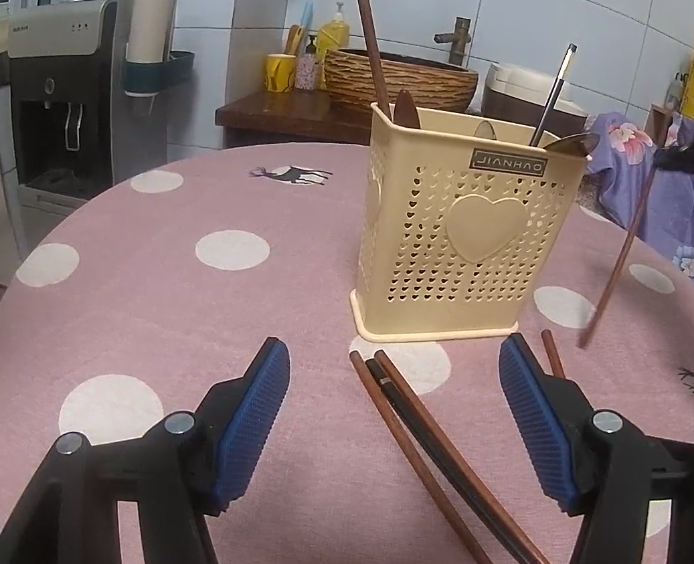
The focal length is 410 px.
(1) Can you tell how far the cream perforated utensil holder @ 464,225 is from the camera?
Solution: ~24.5 cm
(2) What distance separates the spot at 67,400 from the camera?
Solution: ~20.7 cm
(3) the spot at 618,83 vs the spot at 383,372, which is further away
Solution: The spot at 618,83
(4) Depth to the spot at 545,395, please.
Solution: ~8.5 cm
